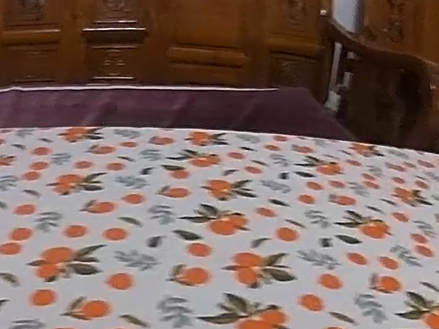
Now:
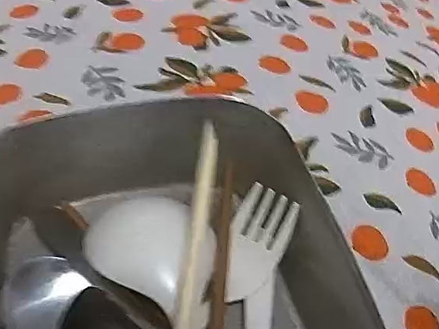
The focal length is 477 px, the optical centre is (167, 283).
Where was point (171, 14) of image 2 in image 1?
[233, 252]
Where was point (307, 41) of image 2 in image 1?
[341, 279]
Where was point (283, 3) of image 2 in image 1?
[326, 242]
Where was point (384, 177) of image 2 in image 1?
out of view
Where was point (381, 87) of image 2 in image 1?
[397, 319]
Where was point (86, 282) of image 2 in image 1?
out of view
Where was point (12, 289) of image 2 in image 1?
out of view
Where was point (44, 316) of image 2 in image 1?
out of view
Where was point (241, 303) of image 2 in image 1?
out of view
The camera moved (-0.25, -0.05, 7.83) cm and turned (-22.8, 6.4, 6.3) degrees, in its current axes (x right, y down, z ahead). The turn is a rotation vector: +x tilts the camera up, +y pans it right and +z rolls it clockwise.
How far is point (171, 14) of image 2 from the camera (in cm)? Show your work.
Match in image 1: (233, 252)
Lens distortion: too large to triangulate
Depth ≈ 30.5 cm
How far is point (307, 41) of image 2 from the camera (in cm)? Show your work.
Match in image 1: (341, 279)
Lens distortion: too large to triangulate
Depth ≈ 30.7 cm
